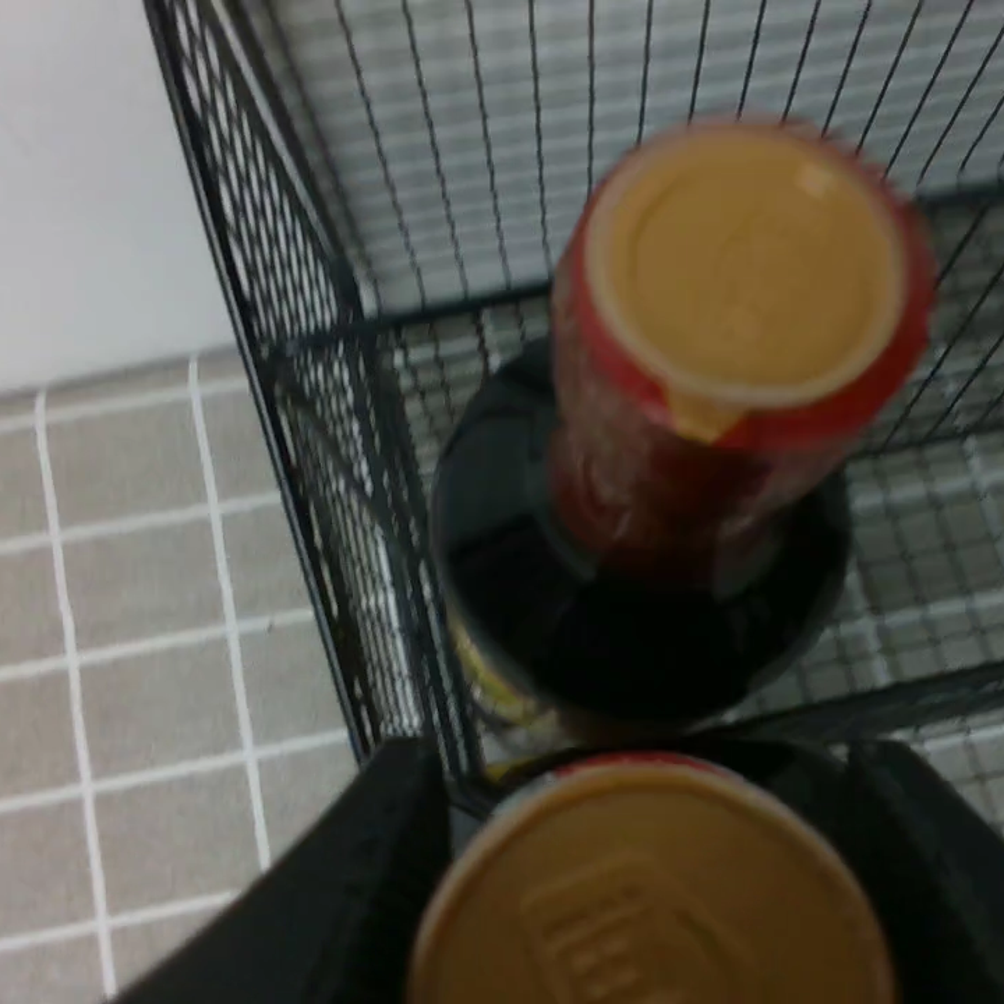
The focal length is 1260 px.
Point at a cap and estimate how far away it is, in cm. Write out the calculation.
Pixel: (649, 887)
Edges: (444, 881), (855, 881)
Span in the image = 855 - 444 = 411 px
Real span ~ 2.9 cm
Distance = focal length * real span / span in the image = 1260 * 2.9 / 411 = 8.9 cm
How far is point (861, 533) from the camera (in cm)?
40.6
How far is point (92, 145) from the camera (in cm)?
30.4
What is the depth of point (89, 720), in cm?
38.8
